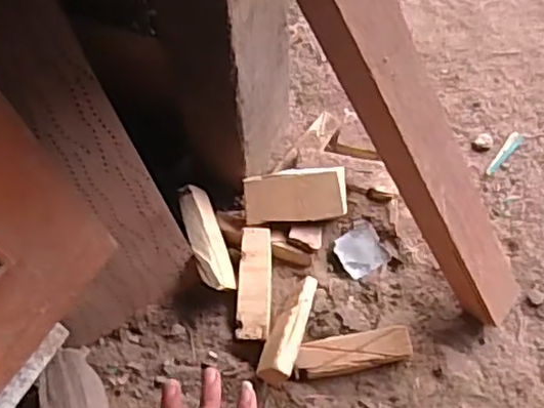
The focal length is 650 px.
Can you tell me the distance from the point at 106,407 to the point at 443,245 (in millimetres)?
381

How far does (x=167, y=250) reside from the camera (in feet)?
2.306

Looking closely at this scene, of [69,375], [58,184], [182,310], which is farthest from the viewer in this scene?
[182,310]

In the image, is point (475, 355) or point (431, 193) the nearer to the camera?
point (431, 193)

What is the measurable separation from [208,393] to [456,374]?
33.0 cm

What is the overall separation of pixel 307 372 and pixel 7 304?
0.322 meters

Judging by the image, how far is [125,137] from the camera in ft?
2.020

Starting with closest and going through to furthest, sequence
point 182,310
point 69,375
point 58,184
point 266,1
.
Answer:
point 58,184 → point 266,1 → point 69,375 → point 182,310

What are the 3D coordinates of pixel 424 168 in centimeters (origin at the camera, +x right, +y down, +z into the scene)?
(12.7, -2.9, 54.2)

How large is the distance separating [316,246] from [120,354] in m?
0.255

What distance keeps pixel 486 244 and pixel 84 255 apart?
1.270 ft

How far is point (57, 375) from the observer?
663 millimetres

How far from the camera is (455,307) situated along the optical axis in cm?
73.1

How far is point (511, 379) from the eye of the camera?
0.704 meters

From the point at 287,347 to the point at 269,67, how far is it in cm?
28.9

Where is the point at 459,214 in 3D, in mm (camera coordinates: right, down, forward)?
(173, 10, 600)

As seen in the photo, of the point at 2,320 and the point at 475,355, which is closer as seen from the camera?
the point at 2,320

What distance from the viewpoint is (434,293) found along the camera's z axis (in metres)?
0.742

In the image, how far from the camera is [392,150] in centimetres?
53.7

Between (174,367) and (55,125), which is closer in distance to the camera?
(55,125)

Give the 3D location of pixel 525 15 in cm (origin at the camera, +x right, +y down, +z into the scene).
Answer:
(35.6, -26.4, 91.7)

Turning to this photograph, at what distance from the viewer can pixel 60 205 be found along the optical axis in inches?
20.96

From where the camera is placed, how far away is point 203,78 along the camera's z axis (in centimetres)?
73.1
